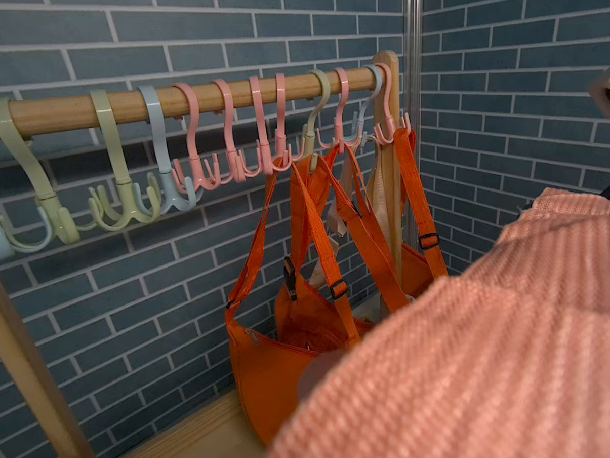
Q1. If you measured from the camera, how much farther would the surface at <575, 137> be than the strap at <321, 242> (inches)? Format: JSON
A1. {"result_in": 4.0}

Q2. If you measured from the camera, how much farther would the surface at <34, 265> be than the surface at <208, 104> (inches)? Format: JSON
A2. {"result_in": 5.3}

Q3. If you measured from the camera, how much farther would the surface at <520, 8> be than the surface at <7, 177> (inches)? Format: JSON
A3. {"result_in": 4.3}

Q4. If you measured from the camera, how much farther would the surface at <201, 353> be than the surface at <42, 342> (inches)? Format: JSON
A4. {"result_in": 6.5}

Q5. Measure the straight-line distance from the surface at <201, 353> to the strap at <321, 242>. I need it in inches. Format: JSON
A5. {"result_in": 16.0}

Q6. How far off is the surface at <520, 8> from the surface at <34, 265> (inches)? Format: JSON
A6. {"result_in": 36.1}

